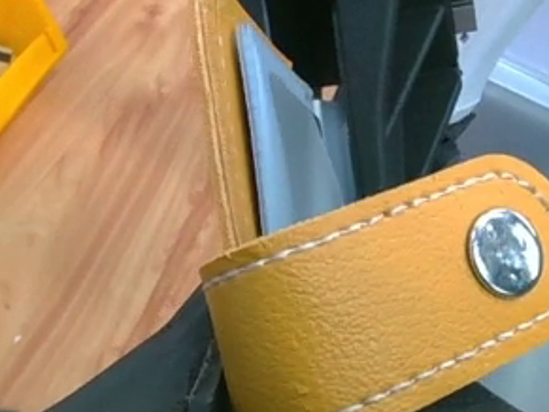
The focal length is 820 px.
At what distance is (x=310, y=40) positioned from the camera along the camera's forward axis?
7.80 inches

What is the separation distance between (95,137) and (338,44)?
54.9cm

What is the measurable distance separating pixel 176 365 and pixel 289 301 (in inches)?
0.73

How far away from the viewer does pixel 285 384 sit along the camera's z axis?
0.092m

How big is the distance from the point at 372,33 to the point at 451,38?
49mm

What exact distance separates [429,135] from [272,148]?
99 mm

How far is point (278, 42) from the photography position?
183 millimetres

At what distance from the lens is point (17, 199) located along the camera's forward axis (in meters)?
0.641

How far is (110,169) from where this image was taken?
68.8 cm

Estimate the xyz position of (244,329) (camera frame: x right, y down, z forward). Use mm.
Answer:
(-3, 14, 94)

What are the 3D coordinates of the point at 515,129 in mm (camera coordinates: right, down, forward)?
(268, -85, 898)

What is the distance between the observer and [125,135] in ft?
2.341

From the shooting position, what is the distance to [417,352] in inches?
3.66

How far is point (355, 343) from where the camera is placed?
0.092m

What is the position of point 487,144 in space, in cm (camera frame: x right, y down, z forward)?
(22.8, -6.6, 86.6)

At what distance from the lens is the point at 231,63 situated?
11.7 centimetres

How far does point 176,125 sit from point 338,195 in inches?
23.44

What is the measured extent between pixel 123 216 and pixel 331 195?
527 millimetres
